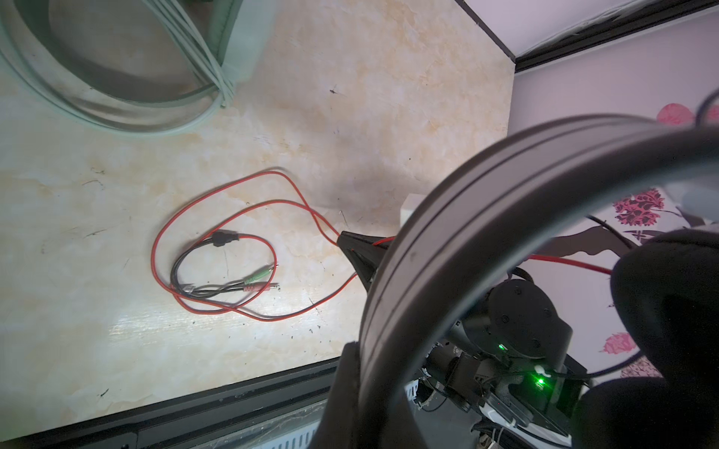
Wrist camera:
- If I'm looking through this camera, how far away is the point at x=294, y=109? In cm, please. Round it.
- 36 cm
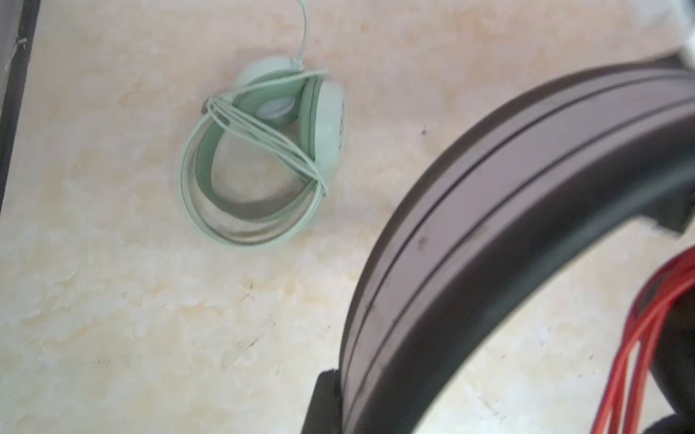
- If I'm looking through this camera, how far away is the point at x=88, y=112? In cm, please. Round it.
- 48 cm
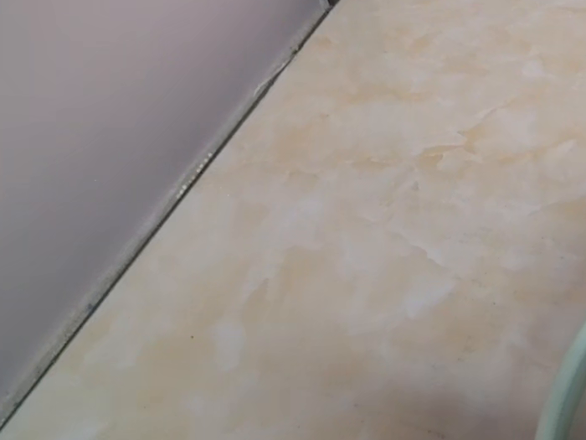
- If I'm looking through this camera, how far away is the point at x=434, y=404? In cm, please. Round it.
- 20 cm
